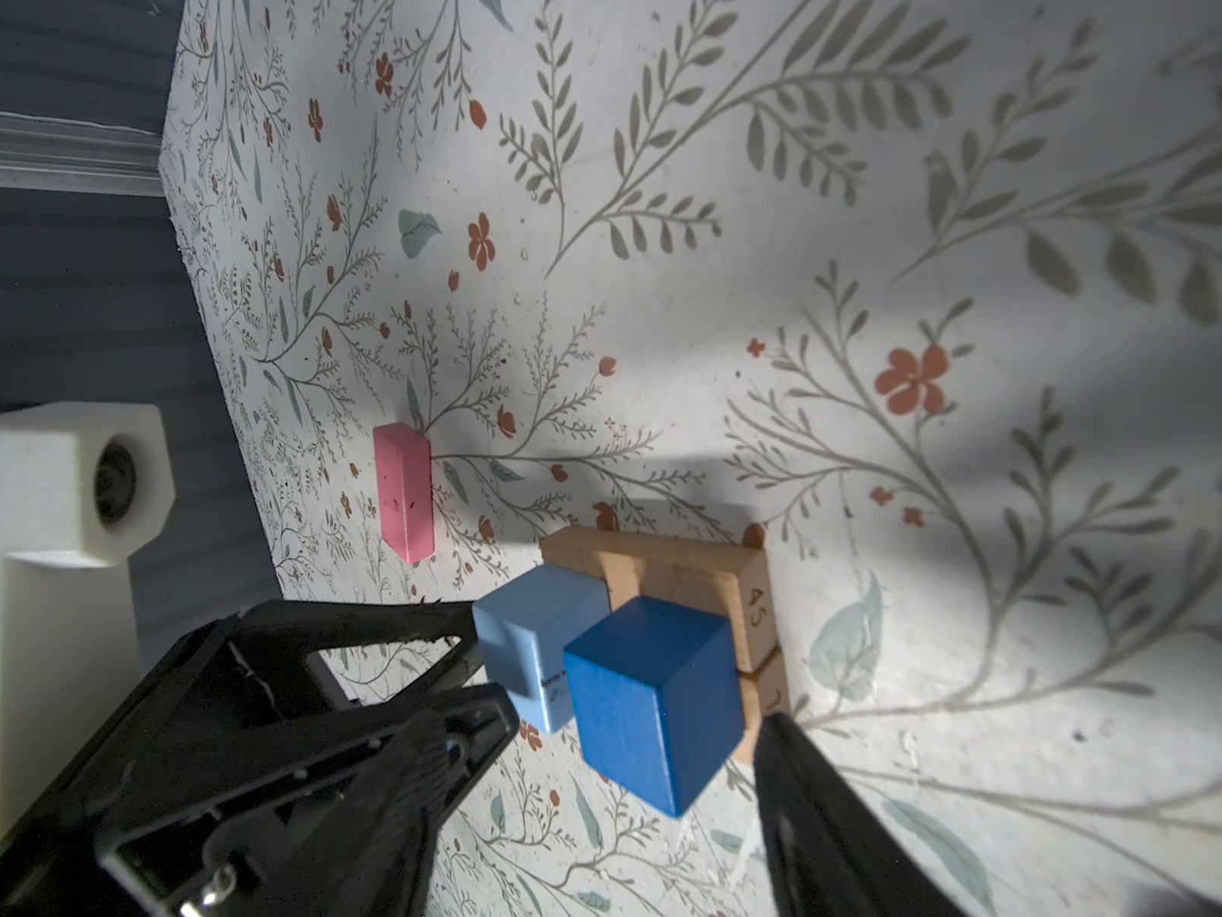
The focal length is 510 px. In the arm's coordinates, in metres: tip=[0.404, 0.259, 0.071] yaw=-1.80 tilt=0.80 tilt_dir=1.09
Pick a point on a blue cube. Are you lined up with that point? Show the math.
Blue cube: pixel (651, 666)
Where the gripper would land if lowered vertically: (664, 682)
Offset right in the picture ≈ -0.004 m
Offset up in the picture ≈ 0.001 m
Picture right, in the arm's axes = (cos(yaw), sin(yaw)) = (cos(-1.80), sin(-1.80)) = (-0.227, -0.974)
Picture up, in the arm's axes = (-sin(yaw), cos(yaw)) = (0.974, -0.227)
Move = offset right * picture right + offset up * picture up = -0.004 * (-0.227, -0.974) + 0.001 * (0.974, -0.227) = (0.002, 0.004) m
Goal = tip + move = (0.404, 0.259) + (0.002, 0.004) = (0.406, 0.263) m
Distance to move = sqrt(0.002^2 + 0.004^2) = 0.004 m
Lined up (within 0.02 m)? 0.004 < 0.02, so yes
